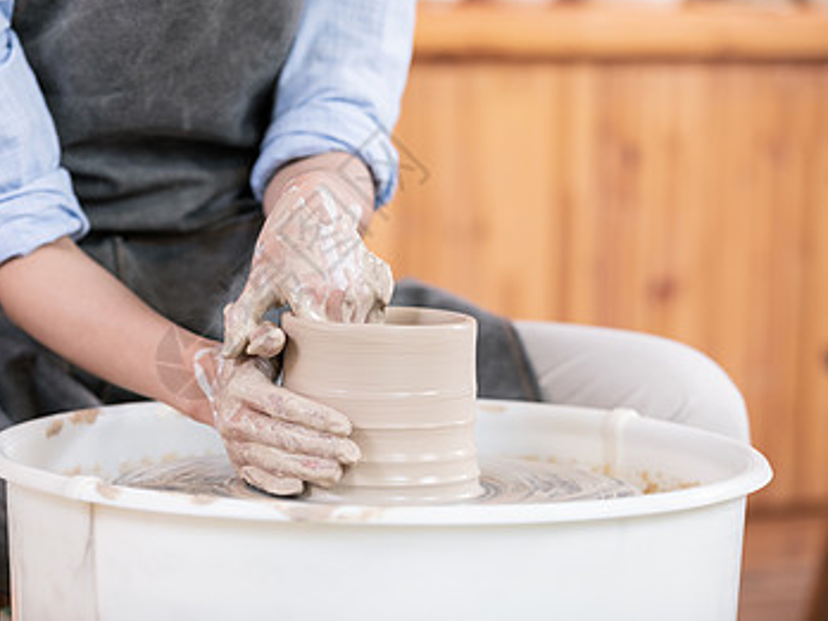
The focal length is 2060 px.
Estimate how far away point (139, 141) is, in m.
1.95
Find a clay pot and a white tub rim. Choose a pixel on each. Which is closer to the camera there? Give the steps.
Clay pot: pixel (396, 400), depth ~ 151.0 cm
White tub rim: pixel (367, 515), depth ~ 135.2 cm
Comparison: 135.2 < 151.0
Answer: white tub rim
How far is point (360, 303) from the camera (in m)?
1.59
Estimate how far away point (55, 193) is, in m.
1.80
